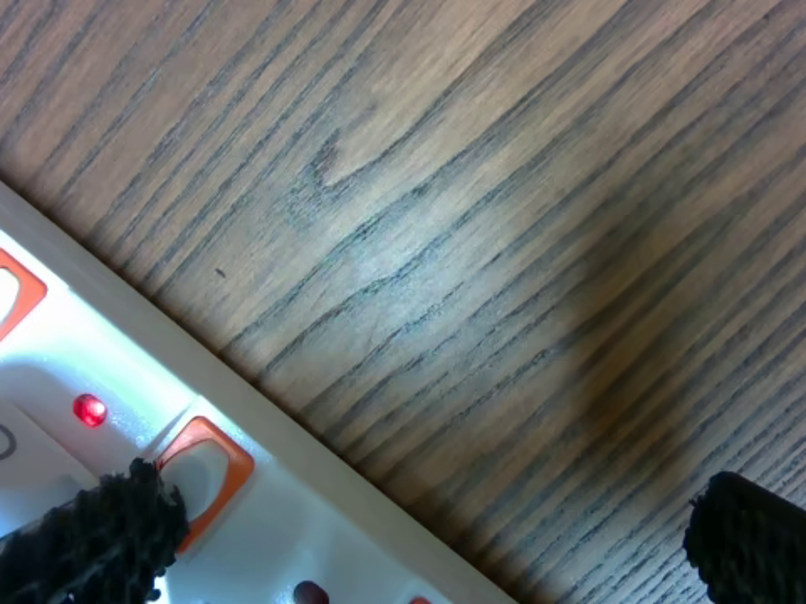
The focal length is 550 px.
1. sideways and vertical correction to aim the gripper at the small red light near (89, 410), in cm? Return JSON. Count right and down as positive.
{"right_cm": -6.6, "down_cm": -1.0}
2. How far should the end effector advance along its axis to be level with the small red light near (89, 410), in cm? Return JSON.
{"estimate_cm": 1.2}
